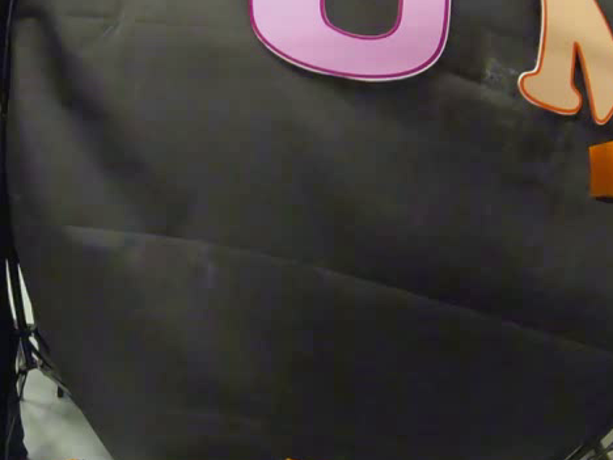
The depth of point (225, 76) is 19.0 in.
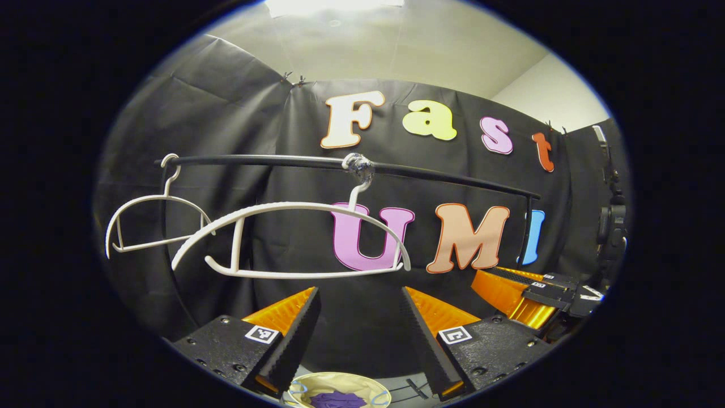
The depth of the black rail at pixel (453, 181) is 10.6 in.
